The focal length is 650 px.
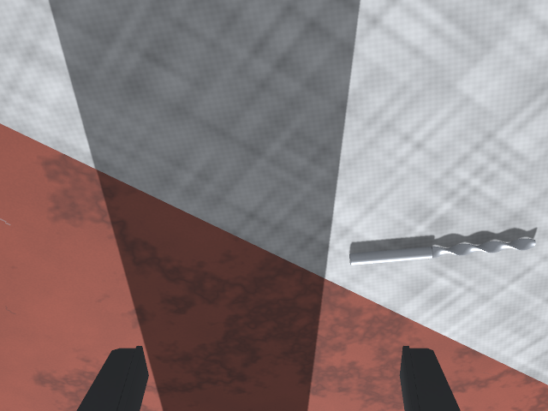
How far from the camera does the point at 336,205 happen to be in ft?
0.763

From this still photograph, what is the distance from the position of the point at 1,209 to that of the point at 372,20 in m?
0.144

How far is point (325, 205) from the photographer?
23.2 centimetres

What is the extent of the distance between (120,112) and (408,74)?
9.0 cm

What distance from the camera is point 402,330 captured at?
0.932 ft

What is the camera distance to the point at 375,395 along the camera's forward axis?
0.319 meters

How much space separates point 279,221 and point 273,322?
0.199ft

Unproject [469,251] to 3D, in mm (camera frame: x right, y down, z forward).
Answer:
(74, 17, 244)

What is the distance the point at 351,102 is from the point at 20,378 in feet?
0.674

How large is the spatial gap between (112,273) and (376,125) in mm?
119

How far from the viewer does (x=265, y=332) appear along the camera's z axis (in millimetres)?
284

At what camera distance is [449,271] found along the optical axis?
257 millimetres

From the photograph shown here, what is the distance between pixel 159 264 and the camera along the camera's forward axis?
0.253m

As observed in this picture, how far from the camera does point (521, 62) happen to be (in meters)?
0.194

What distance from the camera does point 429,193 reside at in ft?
0.752

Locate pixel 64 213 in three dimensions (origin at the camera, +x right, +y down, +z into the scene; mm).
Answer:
(-74, 3, 235)

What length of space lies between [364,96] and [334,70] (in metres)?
0.013

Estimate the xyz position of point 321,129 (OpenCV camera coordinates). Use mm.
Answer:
(15, -25, 210)
